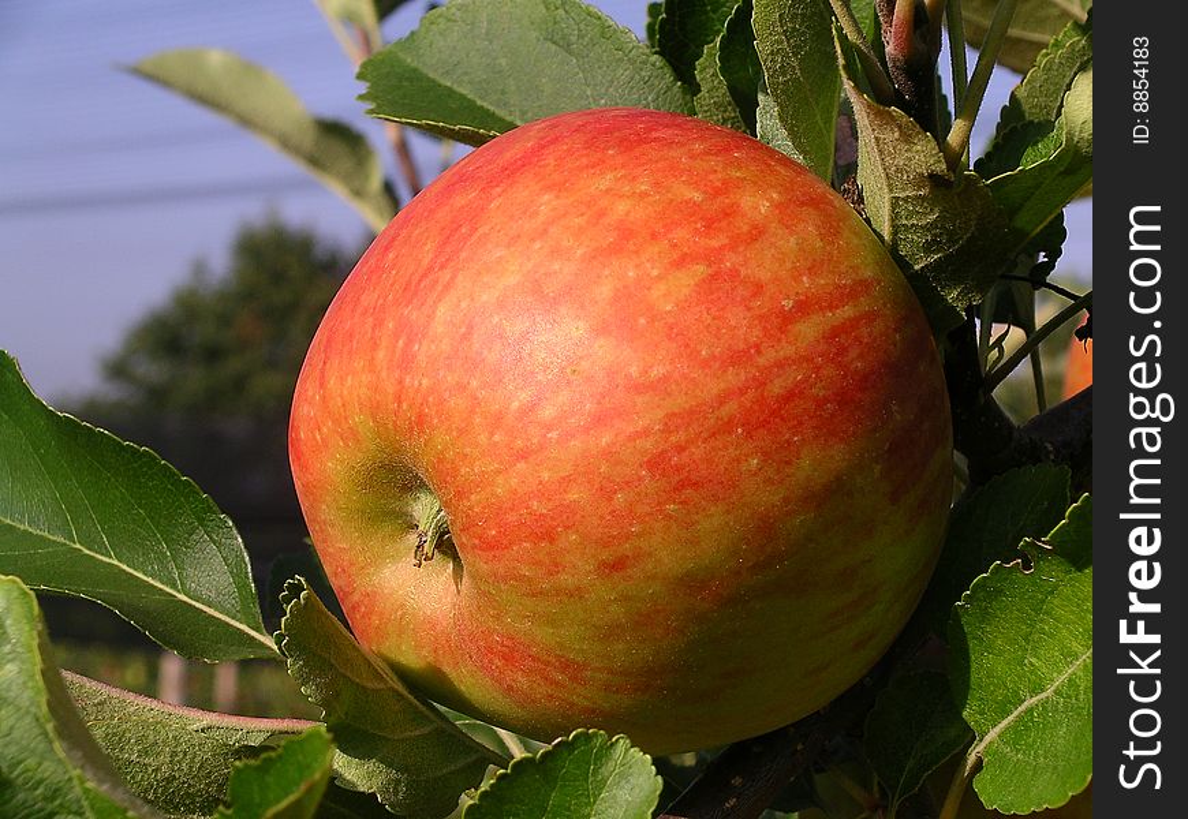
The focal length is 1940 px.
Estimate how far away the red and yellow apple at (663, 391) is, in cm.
21.5
